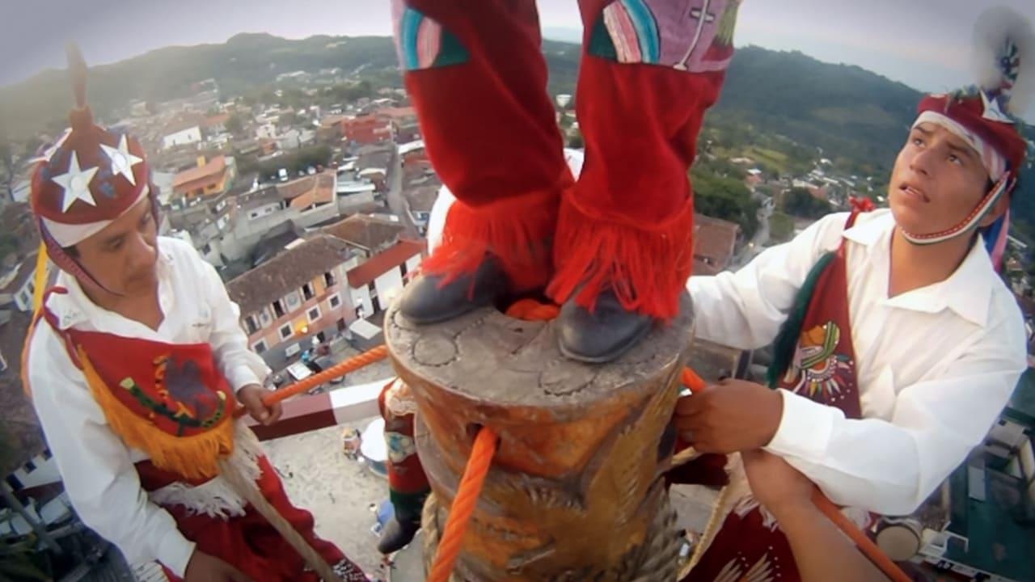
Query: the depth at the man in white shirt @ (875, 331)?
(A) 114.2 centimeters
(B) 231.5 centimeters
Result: (A)
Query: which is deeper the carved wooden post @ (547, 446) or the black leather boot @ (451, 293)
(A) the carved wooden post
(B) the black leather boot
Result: (B)
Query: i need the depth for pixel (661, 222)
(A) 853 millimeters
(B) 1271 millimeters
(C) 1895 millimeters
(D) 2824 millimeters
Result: (A)
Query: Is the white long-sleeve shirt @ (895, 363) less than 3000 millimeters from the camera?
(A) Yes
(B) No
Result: (A)
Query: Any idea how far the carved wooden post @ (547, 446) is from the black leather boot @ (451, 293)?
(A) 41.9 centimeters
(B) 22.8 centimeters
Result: (B)
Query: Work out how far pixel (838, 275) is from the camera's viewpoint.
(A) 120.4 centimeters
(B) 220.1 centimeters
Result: (A)
